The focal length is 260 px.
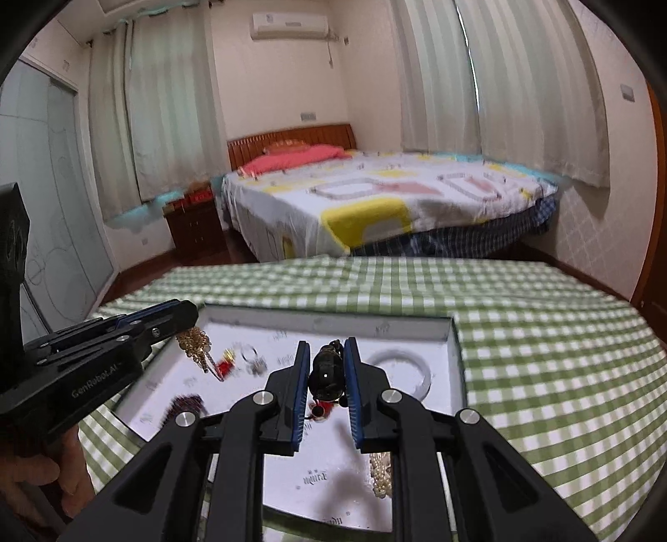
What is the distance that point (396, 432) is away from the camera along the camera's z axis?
0.062 meters

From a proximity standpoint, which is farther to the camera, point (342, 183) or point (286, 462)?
point (342, 183)

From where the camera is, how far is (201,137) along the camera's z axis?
6.024 ft

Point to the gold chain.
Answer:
[194, 344]

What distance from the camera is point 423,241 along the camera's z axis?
0.594m

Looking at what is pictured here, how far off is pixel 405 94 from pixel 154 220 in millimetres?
2492

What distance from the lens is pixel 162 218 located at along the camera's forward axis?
2.026m

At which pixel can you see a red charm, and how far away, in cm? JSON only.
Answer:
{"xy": [225, 366], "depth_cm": 26.6}

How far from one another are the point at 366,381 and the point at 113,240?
109.57 inches

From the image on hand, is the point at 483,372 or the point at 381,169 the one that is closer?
the point at 483,372

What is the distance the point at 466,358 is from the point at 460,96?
1771 millimetres

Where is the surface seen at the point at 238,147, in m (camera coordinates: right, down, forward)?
(-0.818, -1.310, 2.060)

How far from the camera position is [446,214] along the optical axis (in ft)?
2.045

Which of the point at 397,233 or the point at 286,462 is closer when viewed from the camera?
the point at 286,462

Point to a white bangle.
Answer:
(400, 371)

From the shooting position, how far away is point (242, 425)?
0.061 meters

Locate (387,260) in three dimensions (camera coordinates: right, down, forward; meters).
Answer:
(0.120, -0.048, 0.476)

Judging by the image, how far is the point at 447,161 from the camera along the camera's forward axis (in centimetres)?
129.0

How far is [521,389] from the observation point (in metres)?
0.181

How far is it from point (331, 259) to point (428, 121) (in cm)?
169.8
